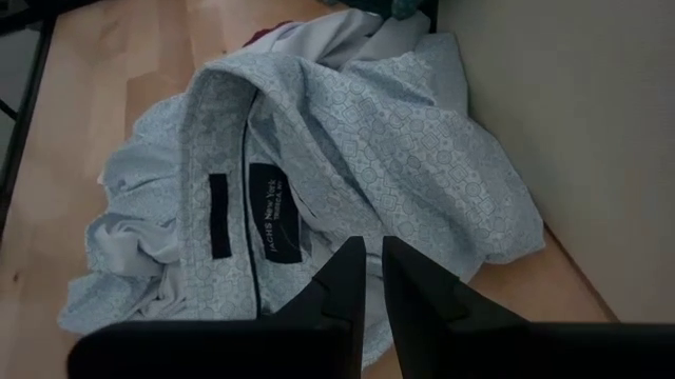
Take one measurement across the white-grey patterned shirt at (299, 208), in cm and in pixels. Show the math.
Physical size ≈ 29.4 cm
Endpoints: (72, 331), (468, 117)
Size in pixels = √((468 - 72)² + (331 - 117)²) = 450 px
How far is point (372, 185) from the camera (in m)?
0.17
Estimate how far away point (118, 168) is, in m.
0.27
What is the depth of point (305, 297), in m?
0.07
